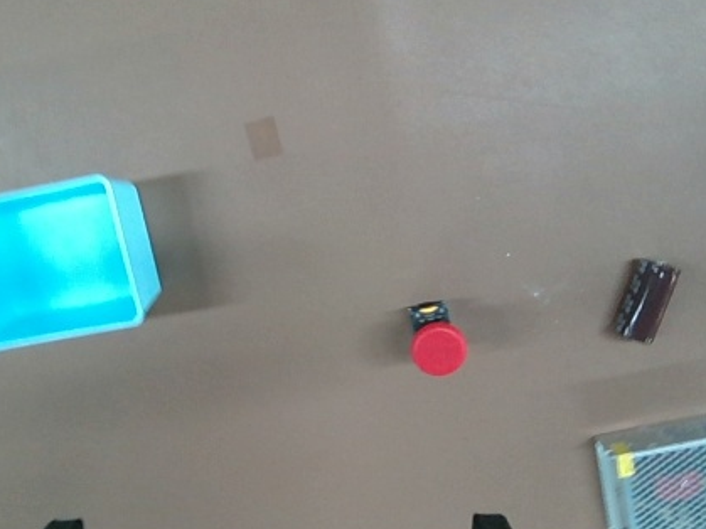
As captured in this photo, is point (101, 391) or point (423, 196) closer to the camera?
point (423, 196)

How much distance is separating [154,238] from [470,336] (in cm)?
27.0

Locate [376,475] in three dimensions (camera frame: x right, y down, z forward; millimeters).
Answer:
(20, 183, 561)

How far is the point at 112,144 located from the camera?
514mm

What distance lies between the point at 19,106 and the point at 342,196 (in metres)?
0.267

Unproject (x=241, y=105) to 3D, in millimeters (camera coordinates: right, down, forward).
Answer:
(-87, -123, 507)

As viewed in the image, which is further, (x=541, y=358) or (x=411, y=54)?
(x=541, y=358)

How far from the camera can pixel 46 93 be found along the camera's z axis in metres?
0.508

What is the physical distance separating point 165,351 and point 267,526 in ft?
0.596

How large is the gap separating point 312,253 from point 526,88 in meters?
0.207

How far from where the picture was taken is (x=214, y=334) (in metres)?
0.541

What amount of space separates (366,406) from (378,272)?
116 millimetres

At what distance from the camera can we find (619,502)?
538 mm

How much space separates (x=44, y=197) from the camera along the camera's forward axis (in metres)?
0.498

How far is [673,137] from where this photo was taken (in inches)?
19.96

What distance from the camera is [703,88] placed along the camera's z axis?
19.71 inches

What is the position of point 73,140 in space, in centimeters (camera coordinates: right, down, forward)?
(-22.4, -9.9, 51.4)

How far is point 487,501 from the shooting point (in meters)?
0.563

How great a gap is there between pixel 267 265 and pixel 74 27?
0.236 meters

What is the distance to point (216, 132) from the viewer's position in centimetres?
51.1
